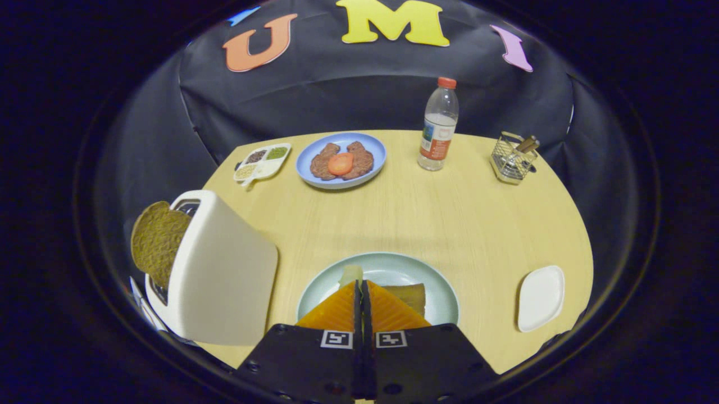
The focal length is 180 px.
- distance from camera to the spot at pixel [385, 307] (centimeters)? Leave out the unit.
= 9.8
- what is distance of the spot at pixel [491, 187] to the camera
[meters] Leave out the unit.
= 0.333
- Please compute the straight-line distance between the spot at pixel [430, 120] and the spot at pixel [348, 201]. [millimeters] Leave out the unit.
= 236
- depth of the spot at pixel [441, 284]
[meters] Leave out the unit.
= 0.188
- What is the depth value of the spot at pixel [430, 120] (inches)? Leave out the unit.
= 11.3
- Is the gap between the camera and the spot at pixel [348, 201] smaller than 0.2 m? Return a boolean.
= false
